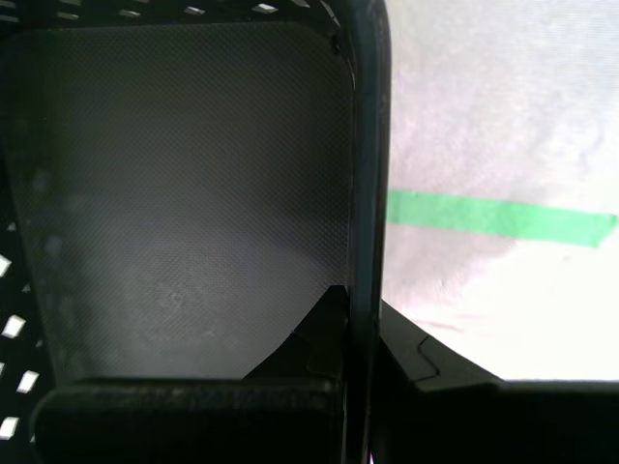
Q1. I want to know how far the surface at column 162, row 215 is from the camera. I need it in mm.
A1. Around 160 mm

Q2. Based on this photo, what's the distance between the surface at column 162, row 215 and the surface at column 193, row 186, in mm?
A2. Around 19 mm

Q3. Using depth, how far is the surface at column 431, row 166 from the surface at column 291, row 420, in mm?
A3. Around 170 mm

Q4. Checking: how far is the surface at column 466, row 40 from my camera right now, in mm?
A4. Around 168 mm

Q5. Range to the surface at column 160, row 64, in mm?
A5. Around 144 mm

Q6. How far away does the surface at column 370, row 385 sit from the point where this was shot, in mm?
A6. Around 77 mm

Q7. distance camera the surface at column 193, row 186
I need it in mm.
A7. Around 156 mm

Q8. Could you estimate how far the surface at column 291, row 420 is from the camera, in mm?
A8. Around 35 mm

